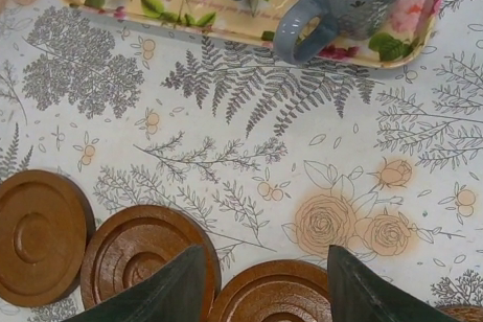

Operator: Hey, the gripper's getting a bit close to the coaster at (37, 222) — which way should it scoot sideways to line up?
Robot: Left
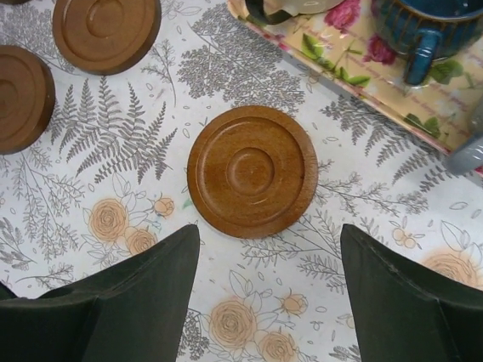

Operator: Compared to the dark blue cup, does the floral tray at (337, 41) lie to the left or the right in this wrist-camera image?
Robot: Left
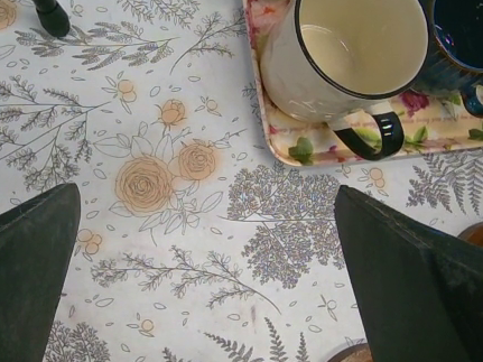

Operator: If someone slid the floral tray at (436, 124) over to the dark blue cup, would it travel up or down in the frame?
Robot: Up
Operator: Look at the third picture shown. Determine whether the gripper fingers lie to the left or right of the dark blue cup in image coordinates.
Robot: Left
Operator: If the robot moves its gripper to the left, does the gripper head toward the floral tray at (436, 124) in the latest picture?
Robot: Nope
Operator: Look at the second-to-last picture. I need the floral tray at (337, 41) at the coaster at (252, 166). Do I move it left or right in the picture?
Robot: Left
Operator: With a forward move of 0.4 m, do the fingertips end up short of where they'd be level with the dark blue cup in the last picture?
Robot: Nope
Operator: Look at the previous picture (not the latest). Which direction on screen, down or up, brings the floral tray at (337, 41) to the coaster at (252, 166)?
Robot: Down
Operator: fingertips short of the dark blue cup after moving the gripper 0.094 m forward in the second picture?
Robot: Yep
